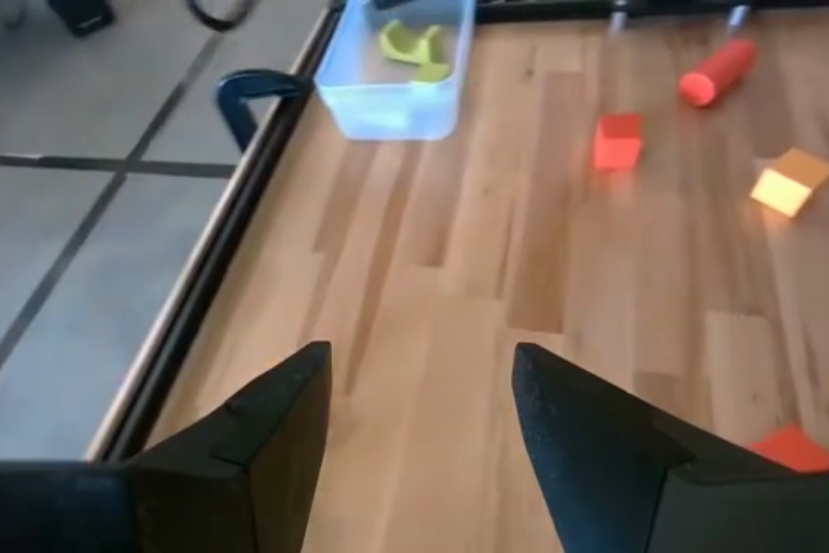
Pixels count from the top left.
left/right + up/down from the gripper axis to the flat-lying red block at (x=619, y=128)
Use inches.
6.9 right; 1.4 up
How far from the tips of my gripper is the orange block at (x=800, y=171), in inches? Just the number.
14.5
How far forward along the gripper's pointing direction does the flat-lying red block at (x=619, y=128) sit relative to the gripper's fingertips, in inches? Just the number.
12.4
